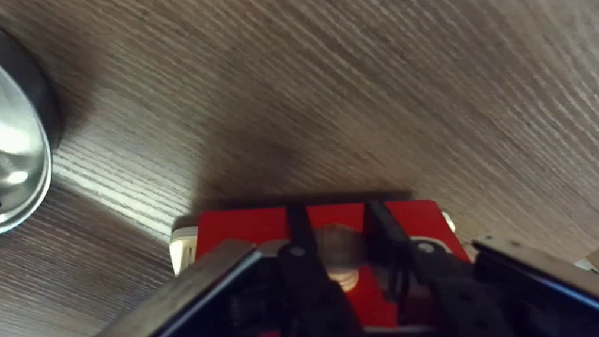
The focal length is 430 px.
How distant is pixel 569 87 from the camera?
0.673 feet

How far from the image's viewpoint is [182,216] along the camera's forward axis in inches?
8.91

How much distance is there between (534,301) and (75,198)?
201 mm

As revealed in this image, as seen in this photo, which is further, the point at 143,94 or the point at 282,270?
the point at 143,94

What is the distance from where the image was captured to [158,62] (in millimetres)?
180

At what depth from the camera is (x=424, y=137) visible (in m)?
0.212

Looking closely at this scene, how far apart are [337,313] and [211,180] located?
5.41 inches

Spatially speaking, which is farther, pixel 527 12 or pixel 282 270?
pixel 527 12

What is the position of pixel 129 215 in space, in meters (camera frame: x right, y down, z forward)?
(-0.090, 0.025, 0.223)

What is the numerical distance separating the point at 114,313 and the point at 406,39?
231 mm

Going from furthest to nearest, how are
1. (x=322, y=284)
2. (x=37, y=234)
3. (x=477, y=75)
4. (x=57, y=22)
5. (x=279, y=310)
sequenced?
(x=37, y=234), (x=477, y=75), (x=57, y=22), (x=279, y=310), (x=322, y=284)

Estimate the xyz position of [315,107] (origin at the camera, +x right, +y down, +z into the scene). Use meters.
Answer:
(0.007, -0.027, 0.198)

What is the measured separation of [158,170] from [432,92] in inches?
5.25

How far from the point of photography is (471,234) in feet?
0.828

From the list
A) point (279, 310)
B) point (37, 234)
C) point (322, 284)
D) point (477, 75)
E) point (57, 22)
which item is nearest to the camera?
point (322, 284)

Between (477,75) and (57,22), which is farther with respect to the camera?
(477,75)

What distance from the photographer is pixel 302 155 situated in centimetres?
21.2

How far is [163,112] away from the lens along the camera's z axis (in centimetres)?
19.2

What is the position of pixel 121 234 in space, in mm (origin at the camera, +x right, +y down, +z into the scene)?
(-97, 36, 229)

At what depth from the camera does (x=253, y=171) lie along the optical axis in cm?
21.5

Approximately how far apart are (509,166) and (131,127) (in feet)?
0.611

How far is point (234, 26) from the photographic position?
175 mm
